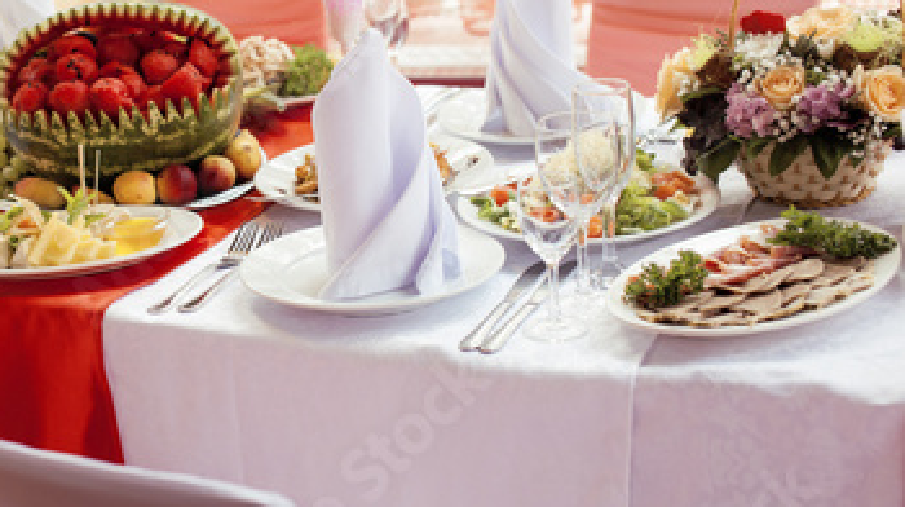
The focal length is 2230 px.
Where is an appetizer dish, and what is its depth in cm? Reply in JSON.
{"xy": [761, 272], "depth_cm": 204.9}
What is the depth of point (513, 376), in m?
1.99
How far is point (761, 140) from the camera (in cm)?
224.3
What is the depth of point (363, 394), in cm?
207.3
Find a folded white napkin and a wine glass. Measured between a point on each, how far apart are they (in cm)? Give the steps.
Folded white napkin: at (378, 182), depth ~ 216.3 cm
Wine glass: at (624, 130), depth ~ 205.3 cm
Gap across the image ~ 22.6 cm
Depth gap = 216.3 - 205.3 = 11.0 cm
Distance = sqrt(gap across the image**2 + depth gap**2) = sqrt(22.6**2 + 11.0**2) = 25.1 cm
